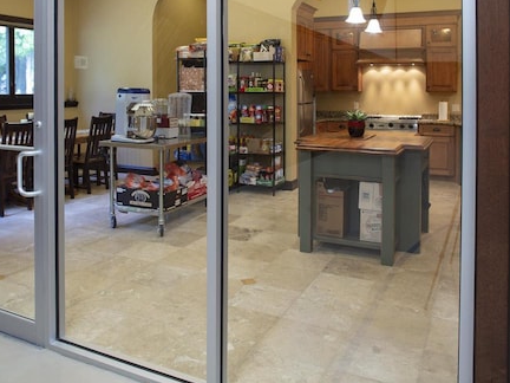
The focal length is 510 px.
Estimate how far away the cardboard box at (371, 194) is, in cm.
384.0
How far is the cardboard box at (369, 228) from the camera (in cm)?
383.6
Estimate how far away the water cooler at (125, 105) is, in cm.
321.7
